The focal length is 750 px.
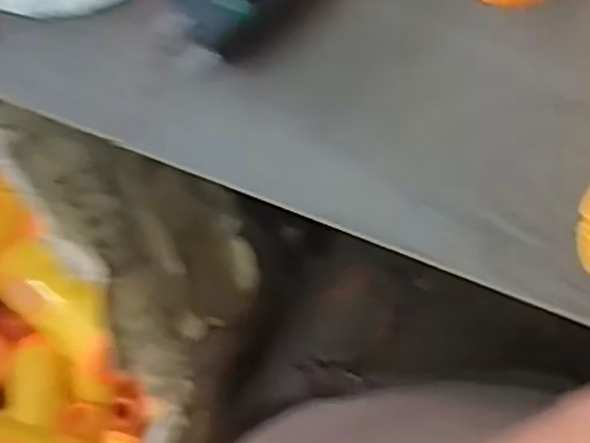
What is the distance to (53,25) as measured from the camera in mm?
296

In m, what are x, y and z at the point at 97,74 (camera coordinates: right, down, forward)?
(-0.073, -0.055, 0.290)

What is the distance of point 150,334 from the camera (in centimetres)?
38.0

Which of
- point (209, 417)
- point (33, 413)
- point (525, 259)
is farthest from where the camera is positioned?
point (33, 413)

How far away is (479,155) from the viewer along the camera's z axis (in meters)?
0.257

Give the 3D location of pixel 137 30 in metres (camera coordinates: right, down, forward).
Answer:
(-0.058, -0.071, 0.286)

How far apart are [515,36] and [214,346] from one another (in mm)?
225

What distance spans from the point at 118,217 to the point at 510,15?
22.6cm

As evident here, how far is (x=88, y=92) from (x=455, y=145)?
0.137 metres

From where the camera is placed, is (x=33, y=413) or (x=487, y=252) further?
(x=33, y=413)

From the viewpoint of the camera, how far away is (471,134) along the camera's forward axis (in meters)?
0.259

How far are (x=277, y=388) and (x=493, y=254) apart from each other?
0.154 metres

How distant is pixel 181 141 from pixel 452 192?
0.325 ft

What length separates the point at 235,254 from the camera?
435mm

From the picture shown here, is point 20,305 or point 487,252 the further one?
point 20,305

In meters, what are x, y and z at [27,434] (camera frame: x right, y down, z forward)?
(-0.194, 0.155, 0.588)

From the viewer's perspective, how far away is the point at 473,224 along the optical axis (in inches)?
10.08

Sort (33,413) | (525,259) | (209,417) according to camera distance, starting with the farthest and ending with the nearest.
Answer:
(33,413), (209,417), (525,259)

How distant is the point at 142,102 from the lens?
28.2cm

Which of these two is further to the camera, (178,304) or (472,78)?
(178,304)

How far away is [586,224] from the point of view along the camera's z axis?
224mm

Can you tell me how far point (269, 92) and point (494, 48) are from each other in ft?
0.266

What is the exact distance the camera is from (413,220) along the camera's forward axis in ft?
0.861
